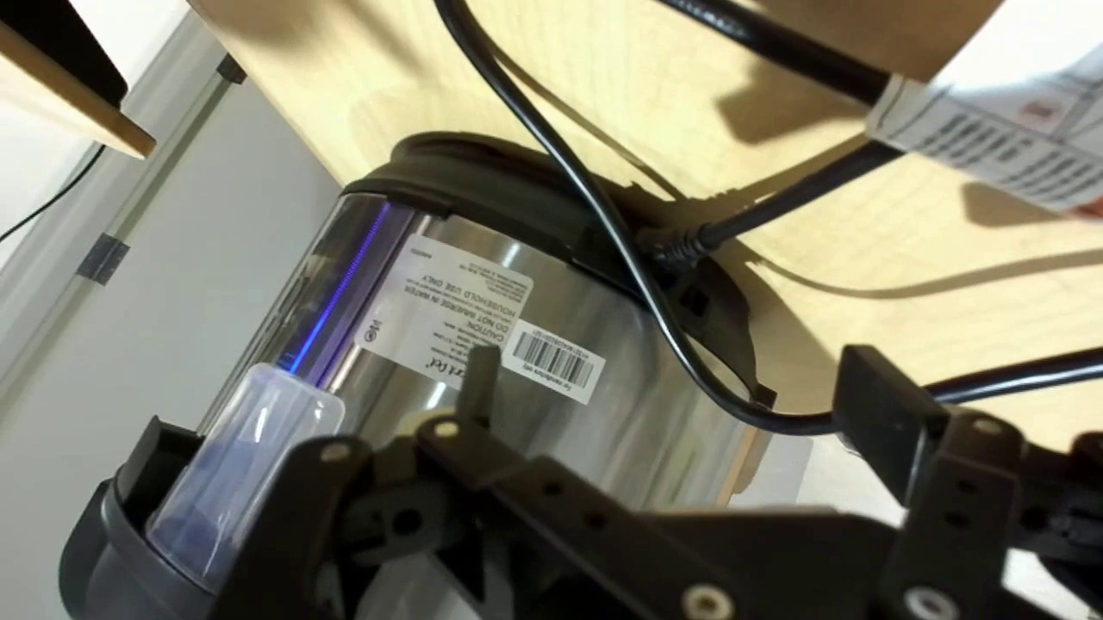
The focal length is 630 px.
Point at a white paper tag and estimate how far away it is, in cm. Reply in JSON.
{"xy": [450, 300], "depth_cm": 25.7}
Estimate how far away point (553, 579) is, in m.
0.085
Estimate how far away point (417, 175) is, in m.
0.292
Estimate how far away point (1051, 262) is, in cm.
19.5
